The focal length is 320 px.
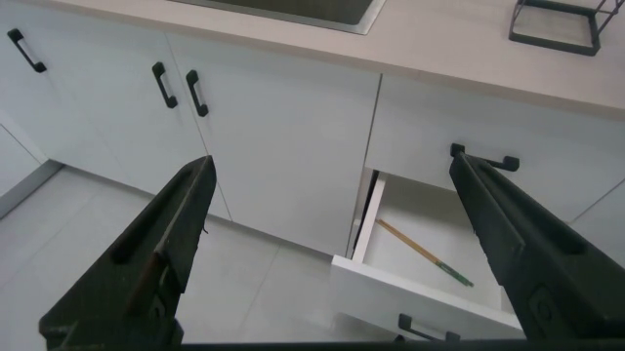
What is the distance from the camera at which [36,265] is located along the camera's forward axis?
101.3 cm

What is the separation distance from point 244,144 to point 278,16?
269 mm

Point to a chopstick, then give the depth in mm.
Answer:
(425, 253), 690 mm

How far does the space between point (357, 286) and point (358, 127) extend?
266mm

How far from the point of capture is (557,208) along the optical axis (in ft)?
1.72

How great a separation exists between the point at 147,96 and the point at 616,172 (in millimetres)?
817

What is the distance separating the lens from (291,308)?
0.95m

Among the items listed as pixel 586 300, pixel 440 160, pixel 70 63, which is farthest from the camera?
pixel 70 63

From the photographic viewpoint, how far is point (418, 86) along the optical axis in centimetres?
43.8

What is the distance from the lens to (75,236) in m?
1.07

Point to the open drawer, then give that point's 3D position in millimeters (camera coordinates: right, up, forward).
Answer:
(392, 283), at (126, -161, 491)

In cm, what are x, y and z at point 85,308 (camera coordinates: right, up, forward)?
(-4.7, -2.7, 6.7)

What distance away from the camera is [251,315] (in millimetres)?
936

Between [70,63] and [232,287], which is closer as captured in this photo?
[70,63]

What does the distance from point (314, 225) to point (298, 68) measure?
0.45 meters

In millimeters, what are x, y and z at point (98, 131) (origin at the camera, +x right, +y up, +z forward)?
(-568, 128, 854)

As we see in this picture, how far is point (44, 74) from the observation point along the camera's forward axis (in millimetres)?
750

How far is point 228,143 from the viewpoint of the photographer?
2.271 ft
